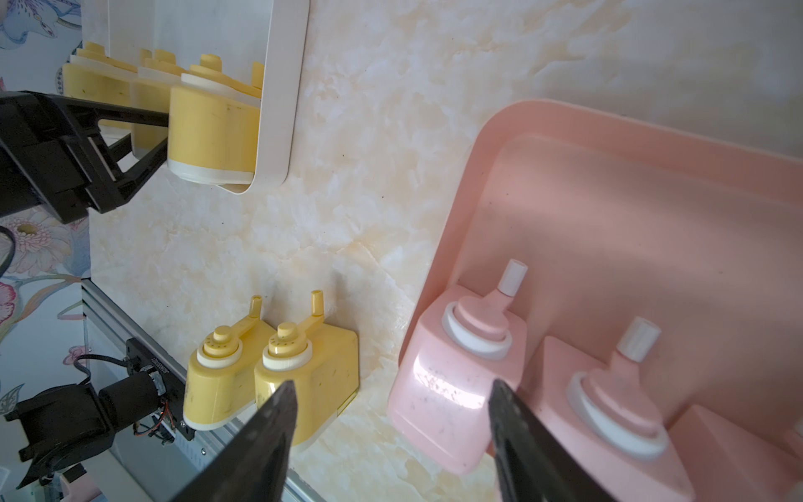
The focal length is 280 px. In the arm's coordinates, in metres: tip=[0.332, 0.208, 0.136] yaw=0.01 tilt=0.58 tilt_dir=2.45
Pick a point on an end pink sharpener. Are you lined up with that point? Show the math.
End pink sharpener: at (469, 337)
Going straight down, the gripper lands at: (436, 344)
Error right in the picture: about 0.015 m
Error up in the picture: about 0.005 m
Picture right, in the arm's axes = (cos(yaw), sin(yaw)) = (cos(0.01), sin(0.01)) = (1.000, 0.010)
Picture up, in the arm's axes = (-sin(yaw), cos(yaw)) = (-0.010, 1.000)
Move = error right * picture right + error up * picture up = 0.015 * (1.000, 0.010) + 0.005 * (-0.010, 1.000) = (0.015, 0.005) m
New position = tip + move = (0.332, 0.208) + (0.015, 0.005) = (0.347, 0.213) m
Length of the move = sqrt(0.015^2 + 0.005^2) = 0.016 m
Lined up (within 0.02 m)? 0.016 < 0.02, so yes
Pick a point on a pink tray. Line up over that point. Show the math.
Pink tray: at (650, 220)
Going straight down, the gripper lands at: (436, 344)
Error right in the picture: about 0.097 m
Error up in the picture: about 0.056 m
Picture right, in the arm's axes = (cos(yaw), sin(yaw)) = (cos(0.01), sin(0.01)) = (1.000, 0.010)
Picture up, in the arm's axes = (-sin(yaw), cos(yaw)) = (-0.010, 1.000)
Move = error right * picture right + error up * picture up = 0.097 * (1.000, 0.010) + 0.056 * (-0.010, 1.000) = (0.096, 0.057) m
New position = tip + move = (0.332, 0.208) + (0.096, 0.057) = (0.428, 0.265) m
Length of the move = sqrt(0.096^2 + 0.057^2) = 0.112 m
Already lined up (within 0.02 m)? 0.112 >= 0.02, so no
